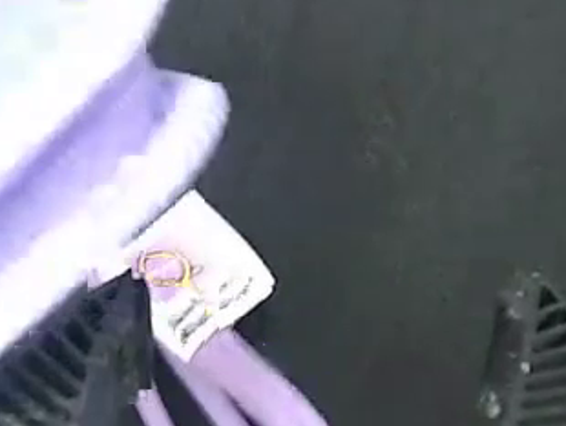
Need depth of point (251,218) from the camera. Roughly 0.210 m.
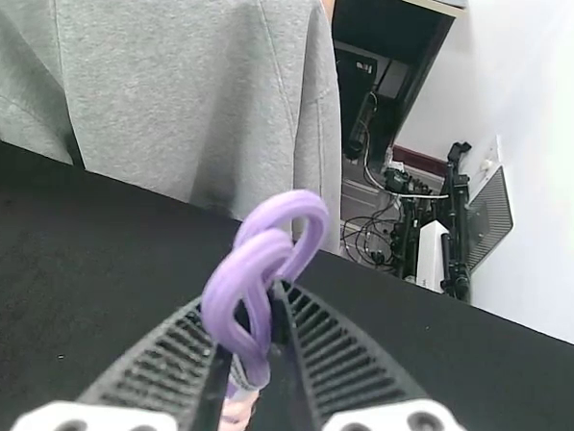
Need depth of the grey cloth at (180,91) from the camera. Roughly 0.525 m.
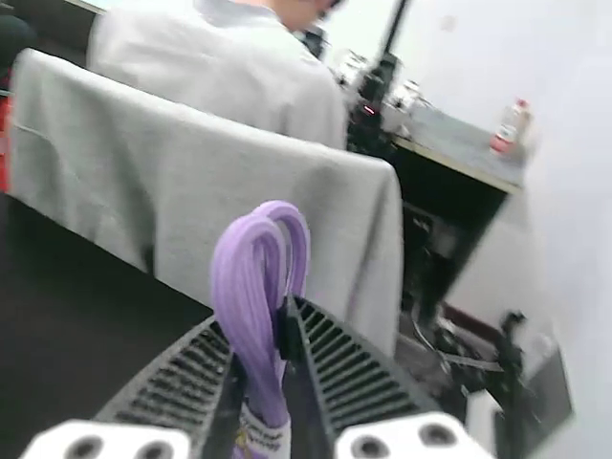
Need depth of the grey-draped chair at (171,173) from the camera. Roughly 0.565 m.
